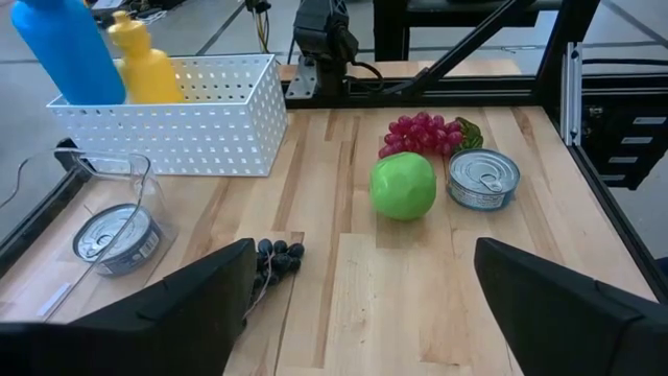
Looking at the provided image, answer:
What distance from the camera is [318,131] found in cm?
57.0

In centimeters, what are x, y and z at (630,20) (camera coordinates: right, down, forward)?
(261.2, -151.7, 298.1)

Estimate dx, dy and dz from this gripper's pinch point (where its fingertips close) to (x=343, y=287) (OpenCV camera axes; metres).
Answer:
(-0.003, 0.084, 0.253)

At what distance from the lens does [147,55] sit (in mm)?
462

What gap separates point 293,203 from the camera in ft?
1.499

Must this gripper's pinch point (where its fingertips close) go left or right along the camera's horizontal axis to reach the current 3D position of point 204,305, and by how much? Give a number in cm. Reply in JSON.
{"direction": "left", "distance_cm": 3.9}

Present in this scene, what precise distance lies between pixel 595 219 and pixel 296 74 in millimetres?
543

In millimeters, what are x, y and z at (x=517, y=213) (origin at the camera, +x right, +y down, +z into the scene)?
(222, 28, 414)

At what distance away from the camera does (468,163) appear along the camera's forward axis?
441mm

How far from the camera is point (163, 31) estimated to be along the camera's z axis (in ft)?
11.626

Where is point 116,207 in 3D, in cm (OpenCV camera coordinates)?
(-28.2, 2.1, 42.7)

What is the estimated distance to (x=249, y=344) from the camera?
0.327 m

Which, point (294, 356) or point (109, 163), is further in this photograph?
point (109, 163)

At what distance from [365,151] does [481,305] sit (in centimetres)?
27.4

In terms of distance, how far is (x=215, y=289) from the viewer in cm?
7.8

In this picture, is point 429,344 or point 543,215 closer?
point 429,344

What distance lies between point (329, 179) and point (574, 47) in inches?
16.29

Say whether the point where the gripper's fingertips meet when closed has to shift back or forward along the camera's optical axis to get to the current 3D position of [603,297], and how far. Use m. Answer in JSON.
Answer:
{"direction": "back", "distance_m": 0.043}

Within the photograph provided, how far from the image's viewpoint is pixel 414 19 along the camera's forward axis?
0.822 meters

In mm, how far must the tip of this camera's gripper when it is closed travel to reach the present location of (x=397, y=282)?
269

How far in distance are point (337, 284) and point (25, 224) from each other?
0.429 metres

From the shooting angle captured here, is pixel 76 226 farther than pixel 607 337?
Yes

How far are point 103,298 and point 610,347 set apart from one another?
45.1cm

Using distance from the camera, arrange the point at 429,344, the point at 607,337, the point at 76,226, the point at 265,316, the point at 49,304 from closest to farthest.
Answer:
1. the point at 607,337
2. the point at 429,344
3. the point at 265,316
4. the point at 49,304
5. the point at 76,226

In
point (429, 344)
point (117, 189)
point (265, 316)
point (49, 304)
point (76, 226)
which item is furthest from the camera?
point (117, 189)

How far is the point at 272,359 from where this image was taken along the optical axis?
315 mm

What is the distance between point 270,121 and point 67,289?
1.065 ft
